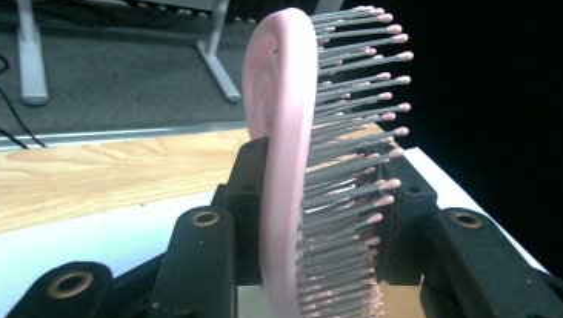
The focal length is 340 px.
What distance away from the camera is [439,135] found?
1148 mm

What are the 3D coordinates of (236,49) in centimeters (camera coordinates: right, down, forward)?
(-25.8, -62.1, 189.3)

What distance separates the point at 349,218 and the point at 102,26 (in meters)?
1.858

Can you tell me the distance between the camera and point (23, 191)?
26.1 centimetres

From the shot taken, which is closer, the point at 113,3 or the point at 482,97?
the point at 482,97

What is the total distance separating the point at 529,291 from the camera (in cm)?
5.2

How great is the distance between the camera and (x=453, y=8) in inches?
40.41

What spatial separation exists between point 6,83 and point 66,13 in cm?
61.3

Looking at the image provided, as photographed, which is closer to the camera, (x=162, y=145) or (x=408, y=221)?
(x=408, y=221)

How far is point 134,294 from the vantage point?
0.209ft

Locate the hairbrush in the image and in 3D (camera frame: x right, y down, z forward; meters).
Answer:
[285,162], at (0.001, 0.001, 0.068)

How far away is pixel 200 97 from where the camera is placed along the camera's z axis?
1455 millimetres

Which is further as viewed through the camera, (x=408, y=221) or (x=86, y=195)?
(x=86, y=195)

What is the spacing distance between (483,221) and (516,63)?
3.528ft

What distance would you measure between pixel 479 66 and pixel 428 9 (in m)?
0.261

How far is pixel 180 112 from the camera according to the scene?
133.9cm

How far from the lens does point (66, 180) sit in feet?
0.920

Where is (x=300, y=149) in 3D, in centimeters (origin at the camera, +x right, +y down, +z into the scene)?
(0.4, -0.2, 6.8)
